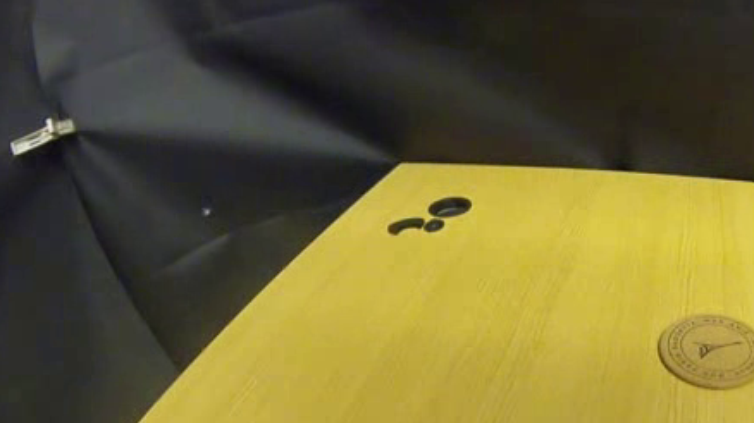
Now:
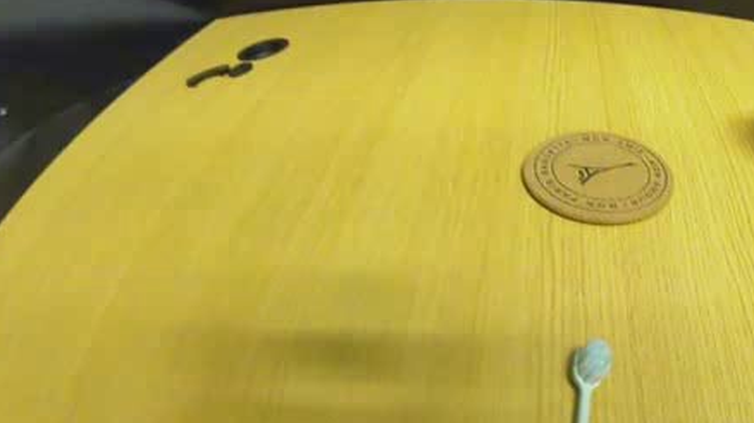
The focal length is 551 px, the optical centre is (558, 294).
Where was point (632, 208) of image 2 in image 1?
[735, 377]
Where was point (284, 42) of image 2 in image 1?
[468, 202]
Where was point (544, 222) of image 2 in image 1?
[671, 386]
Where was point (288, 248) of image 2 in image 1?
[487, 390]
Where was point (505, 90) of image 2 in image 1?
[648, 271]
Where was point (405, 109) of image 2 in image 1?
[571, 283]
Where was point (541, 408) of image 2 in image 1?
out of view
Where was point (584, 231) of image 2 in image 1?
[699, 393]
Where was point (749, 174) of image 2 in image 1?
out of view
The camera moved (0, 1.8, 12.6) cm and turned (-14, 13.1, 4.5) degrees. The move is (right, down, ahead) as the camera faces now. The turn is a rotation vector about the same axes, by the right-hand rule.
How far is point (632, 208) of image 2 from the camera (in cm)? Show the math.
In image 1: (735, 377)
Lens distortion: too large to triangulate
Depth ≈ 30.0 cm
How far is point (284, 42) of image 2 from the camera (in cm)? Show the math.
In image 1: (468, 202)
Lens distortion: too large to triangulate
Depth ≈ 44.9 cm
